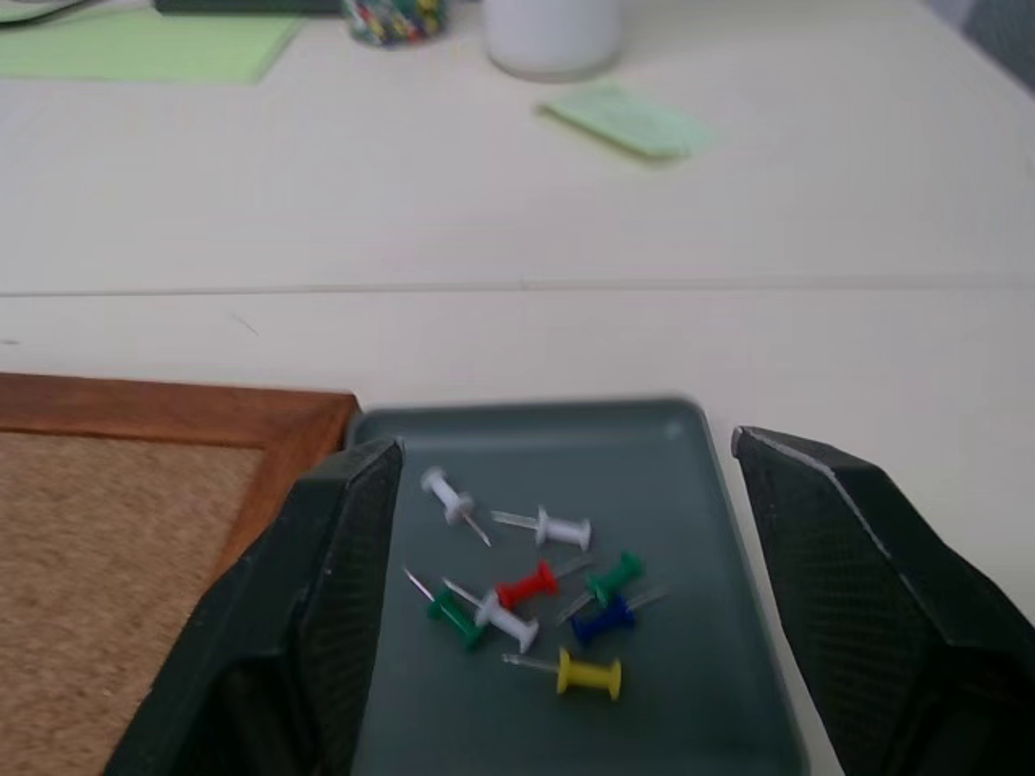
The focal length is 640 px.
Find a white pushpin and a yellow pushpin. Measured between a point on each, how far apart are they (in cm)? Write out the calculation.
White pushpin: at (458, 505), depth: about 17.0 cm
Yellow pushpin: at (573, 674), depth: about 14.4 cm
Difference across the image: about 4.4 cm
Depth difference = 17.0 - 14.4 = 2.6 cm
Total distance = sqrt(difference across the image^2 + depth difference^2) = sqrt(4.4^2 + 2.6^2) = 5.1 cm
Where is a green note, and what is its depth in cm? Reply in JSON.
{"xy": [620, 117], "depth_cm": 32.3}
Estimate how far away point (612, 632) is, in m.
0.153
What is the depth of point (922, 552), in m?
0.063
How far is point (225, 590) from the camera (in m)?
0.062
